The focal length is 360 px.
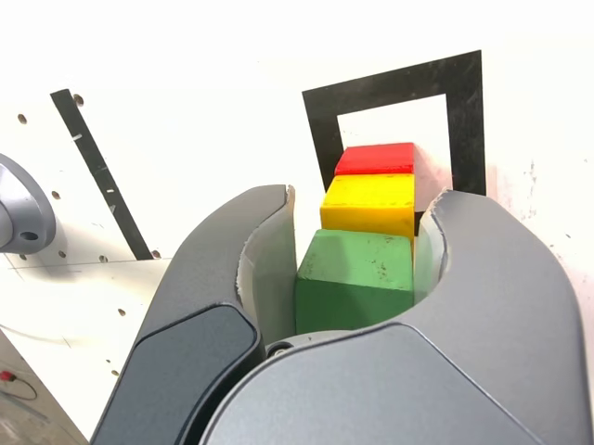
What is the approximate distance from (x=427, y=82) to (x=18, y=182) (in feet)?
1.09

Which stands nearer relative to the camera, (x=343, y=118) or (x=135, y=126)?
(x=343, y=118)

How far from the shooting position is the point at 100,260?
34.6cm

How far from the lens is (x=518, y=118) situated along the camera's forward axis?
192 millimetres

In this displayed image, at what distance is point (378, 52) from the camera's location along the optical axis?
0.20 m

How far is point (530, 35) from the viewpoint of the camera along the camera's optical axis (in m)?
0.17

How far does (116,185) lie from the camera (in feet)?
0.97

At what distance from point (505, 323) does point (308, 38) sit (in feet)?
0.61

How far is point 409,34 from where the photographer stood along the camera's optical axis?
0.618 ft

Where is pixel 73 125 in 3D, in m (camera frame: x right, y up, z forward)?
(-0.171, 0.075, 0.277)

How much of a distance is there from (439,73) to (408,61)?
1.8 centimetres

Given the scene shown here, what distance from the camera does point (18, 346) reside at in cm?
47.9

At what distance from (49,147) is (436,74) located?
0.973 feet

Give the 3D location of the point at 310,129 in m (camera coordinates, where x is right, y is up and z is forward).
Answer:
(0.010, 0.059, 0.227)

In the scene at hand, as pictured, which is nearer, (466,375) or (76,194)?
(466,375)

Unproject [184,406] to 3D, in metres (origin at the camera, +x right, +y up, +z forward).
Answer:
(-0.018, -0.030, 0.058)

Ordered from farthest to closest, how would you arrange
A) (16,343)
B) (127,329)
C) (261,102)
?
(16,343) > (127,329) > (261,102)

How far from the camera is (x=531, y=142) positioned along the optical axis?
196 millimetres

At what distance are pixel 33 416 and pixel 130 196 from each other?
9.499 feet

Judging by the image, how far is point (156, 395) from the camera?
0.198 feet

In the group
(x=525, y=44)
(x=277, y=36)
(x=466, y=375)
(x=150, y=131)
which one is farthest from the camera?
(x=150, y=131)

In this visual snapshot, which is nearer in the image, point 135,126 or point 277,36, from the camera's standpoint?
point 277,36
